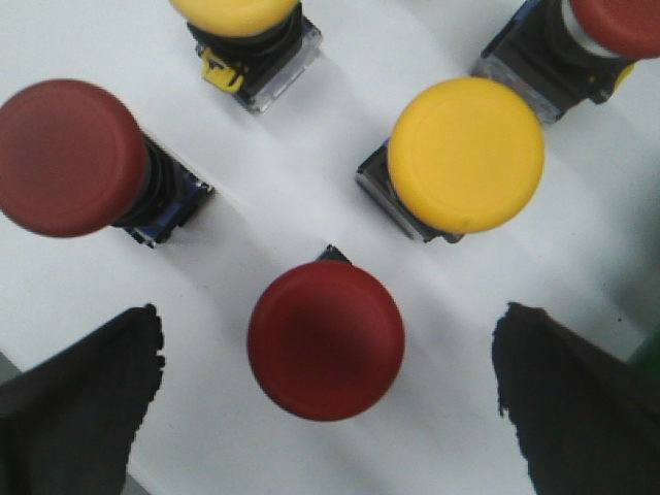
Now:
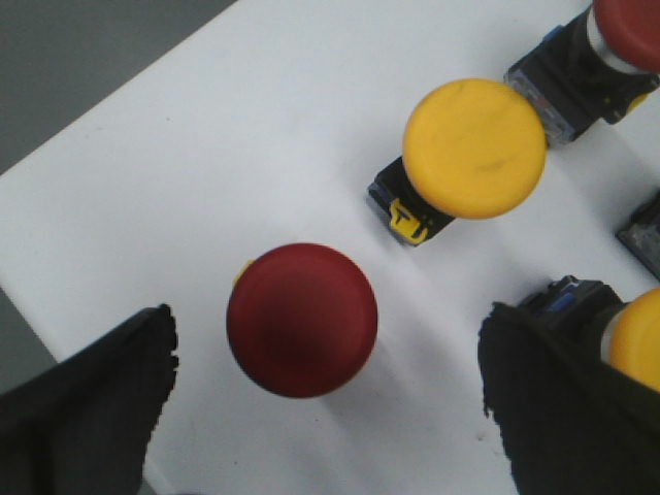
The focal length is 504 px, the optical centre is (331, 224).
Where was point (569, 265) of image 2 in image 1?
hidden
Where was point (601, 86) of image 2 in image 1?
moved
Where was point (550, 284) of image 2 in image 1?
hidden
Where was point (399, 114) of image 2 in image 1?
out of view
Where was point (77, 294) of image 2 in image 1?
out of view
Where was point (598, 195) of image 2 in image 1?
[451, 36]
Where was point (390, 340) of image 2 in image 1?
[248, 211]
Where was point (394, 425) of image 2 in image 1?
[260, 292]
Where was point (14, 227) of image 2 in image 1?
out of view
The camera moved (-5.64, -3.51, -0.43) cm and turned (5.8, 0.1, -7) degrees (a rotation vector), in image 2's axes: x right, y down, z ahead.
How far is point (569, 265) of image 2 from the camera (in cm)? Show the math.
Same point in image 1: hidden, so can't triangulate
Depth: about 20.8 cm
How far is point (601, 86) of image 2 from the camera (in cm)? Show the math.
Same point in image 1: it moved, so can't triangulate
Depth: about 17.3 cm
